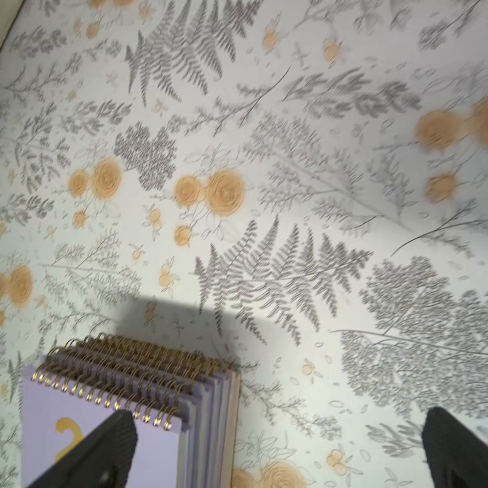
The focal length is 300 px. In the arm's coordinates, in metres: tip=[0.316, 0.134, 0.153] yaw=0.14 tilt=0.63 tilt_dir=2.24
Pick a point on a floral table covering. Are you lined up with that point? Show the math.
Floral table covering: pixel (370, 192)
Where the gripper would land if it went straight down: (340, 340)
Error right in the image ≈ 0.023 m
Error up in the image ≈ 0.107 m
Image right, in the arm's axes = (cos(yaw), sin(yaw)) = (cos(0.14), sin(0.14)) = (0.990, 0.140)
Image up, in the arm's axes = (-sin(yaw), cos(yaw)) = (-0.140, 0.990)
Move = error right * image right + error up * image up = 0.023 * (0.990, 0.140) + 0.107 * (-0.140, 0.990) = (0.008, 0.109) m
New position = tip + move = (0.316, 0.134) + (0.008, 0.109) = (0.324, 0.243) m
Distance to move = sqrt(0.008^2 + 0.109^2) = 0.109 m
Lined up (within 0.02 m)? 0.109 >= 0.02, so no
